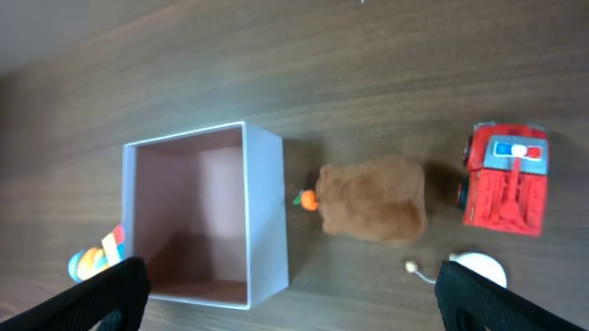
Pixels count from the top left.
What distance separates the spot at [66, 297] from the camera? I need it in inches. around 2.6 inches
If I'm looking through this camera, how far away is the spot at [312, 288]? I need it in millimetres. around 361 millimetres
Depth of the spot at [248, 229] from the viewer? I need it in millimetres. around 306 millimetres
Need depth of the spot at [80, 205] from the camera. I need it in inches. around 22.3 inches
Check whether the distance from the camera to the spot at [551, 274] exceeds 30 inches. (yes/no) no
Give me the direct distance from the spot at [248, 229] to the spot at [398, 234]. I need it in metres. around 0.145 metres
